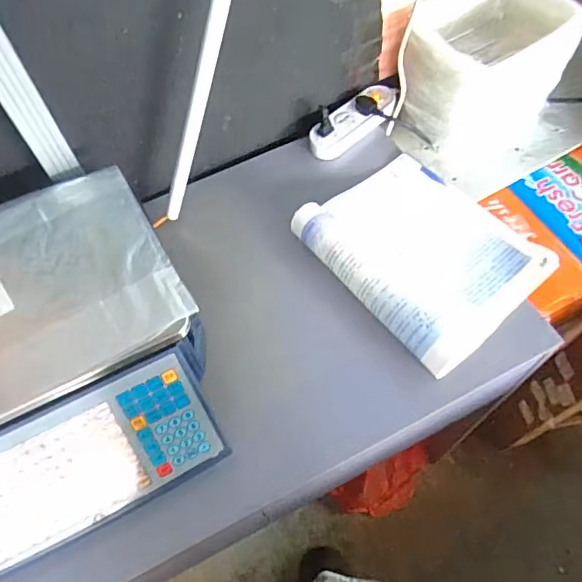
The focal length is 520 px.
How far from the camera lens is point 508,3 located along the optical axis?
84.6 cm

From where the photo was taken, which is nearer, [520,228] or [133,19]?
[133,19]

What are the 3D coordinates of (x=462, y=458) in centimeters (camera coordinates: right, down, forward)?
(46.9, 46.0, 142.0)

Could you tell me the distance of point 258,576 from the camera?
132.5 cm

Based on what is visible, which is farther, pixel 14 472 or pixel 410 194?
pixel 410 194

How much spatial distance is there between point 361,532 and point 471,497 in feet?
1.022

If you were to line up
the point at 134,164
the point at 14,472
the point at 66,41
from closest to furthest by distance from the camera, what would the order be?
1. the point at 14,472
2. the point at 66,41
3. the point at 134,164

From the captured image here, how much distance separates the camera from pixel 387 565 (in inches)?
53.08

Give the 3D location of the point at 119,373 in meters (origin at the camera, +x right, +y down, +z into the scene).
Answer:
(-0.185, 0.089, 0.555)

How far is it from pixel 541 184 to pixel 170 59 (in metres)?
0.619

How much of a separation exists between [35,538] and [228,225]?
0.485m

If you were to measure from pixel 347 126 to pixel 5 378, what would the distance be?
24.80 inches

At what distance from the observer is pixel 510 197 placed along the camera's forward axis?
2.834 feet

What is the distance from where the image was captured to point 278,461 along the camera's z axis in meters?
0.754

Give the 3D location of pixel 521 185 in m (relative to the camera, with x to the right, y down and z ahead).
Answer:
(0.387, -0.177, 0.875)

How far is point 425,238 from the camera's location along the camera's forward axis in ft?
2.561

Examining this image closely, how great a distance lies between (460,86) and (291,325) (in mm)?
441

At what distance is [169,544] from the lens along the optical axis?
719 millimetres

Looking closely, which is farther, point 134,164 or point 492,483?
point 492,483

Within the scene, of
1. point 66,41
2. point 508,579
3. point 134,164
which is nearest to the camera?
point 66,41

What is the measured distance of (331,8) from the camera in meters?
0.755

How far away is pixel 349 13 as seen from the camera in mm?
778

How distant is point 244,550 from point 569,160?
1164 mm
